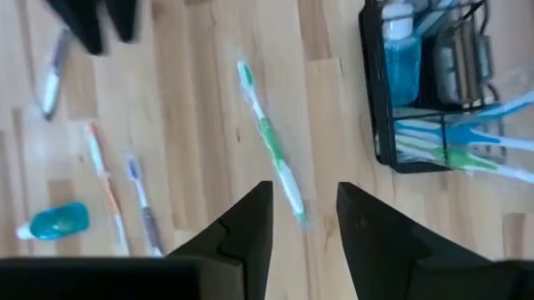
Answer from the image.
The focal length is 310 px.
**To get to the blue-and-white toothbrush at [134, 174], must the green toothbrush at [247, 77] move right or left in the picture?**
left

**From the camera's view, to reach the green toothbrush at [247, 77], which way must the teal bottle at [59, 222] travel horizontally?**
right

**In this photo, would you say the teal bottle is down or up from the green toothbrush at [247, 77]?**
down

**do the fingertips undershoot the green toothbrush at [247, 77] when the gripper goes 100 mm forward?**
yes

